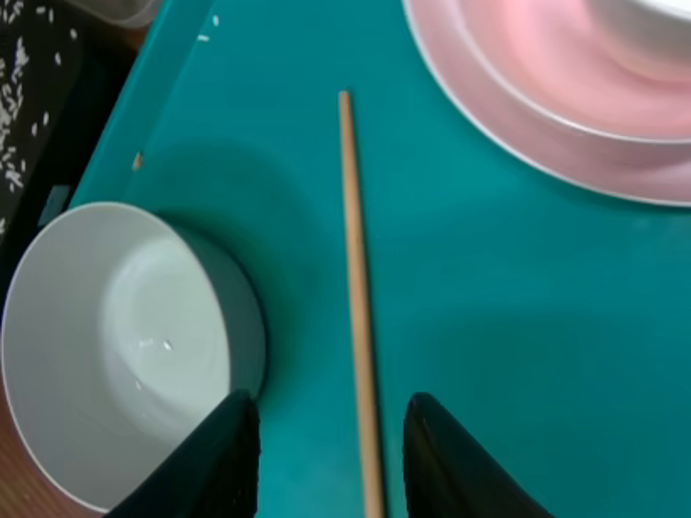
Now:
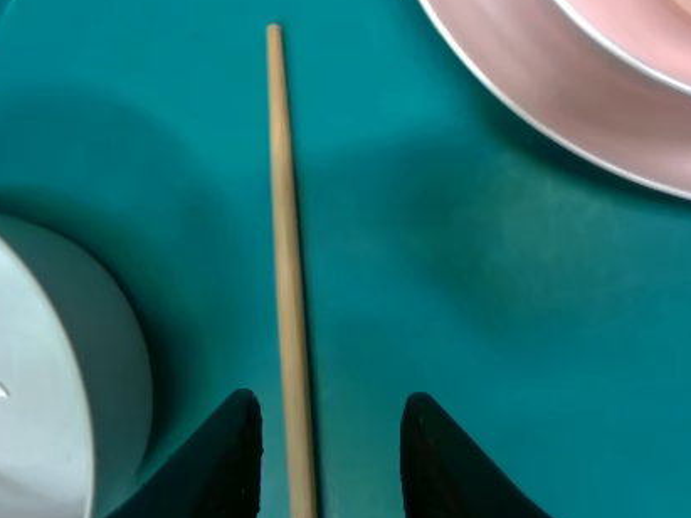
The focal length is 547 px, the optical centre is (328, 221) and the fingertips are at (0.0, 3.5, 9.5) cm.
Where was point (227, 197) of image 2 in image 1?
[317, 214]
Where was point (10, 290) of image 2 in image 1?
[179, 276]
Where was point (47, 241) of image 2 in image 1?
[201, 243]
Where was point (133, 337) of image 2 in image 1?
[254, 309]
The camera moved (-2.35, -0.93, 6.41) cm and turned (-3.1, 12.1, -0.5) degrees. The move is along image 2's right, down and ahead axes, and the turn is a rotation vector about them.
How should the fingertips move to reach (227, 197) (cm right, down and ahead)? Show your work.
In image 1: (317, 214)
Lens distortion: small
Without the rotation = (317, 214) rotated by (3.1, -12.1, 0.5) degrees = (199, 183)
Shift in x = 199 - 227 = -28 px
Pixels from centre = 199 - 328 = -129 px
Depth = (focal length * move right - pixels from centre * move ahead) / shift = (547 * (-2.35) - (-129) * 6.41) / (-28) = (-1285.45 - (-826.89)) / (-28) = -458.56 / (-28) = 16.4 cm
Right of the camera = (x - centre x) * depth / focal length = (227 - 328) * 16.4 / 547 = -3.0 cm
Down from the camera = (y - centre y) * depth / focal length = (197 - 221) * 16.4 / 547 = -0.7 cm
Offset = (right, down, depth) - fingertips = (-3.0, -0.7, 16.4) - (0.0, 3.5, 9.5) = (-3.0, -4.2, 6.9) cm
Is that point where the fingertips would close? no
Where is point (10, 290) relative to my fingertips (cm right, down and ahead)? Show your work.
In image 1: (179, 276)
Lens distortion: small
Without the rotation = (179, 276) rotated by (3.1, -12.1, 0.5) degrees = (46, 248)
Shift in y = 248 - 290 = -42 px
Pixels from centre = 248 - 221 = 27 px
Depth = (focal length * move down - pixels from centre * move ahead) / shift = (547 * (-0.93) - 27 * 6.41) / (-42) = (-508.71 - 173.07) / (-42) = -681.78 / (-42) = 16.2 cm
Right of the camera = (x - centre x) * depth / focal length = (10 - 328) * 16.2 / 547 = -9.4 cm
Down from the camera = (y - centre y) * depth / focal length = (290 - 221) * 16.2 / 547 = 2.0 cm
Offset = (right, down, depth) - fingertips = (-9.4, 2.0, 16.2) - (0.0, 3.5, 9.5) = (-9.4, -1.5, 6.7) cm
Is that point where the fingertips would close? no
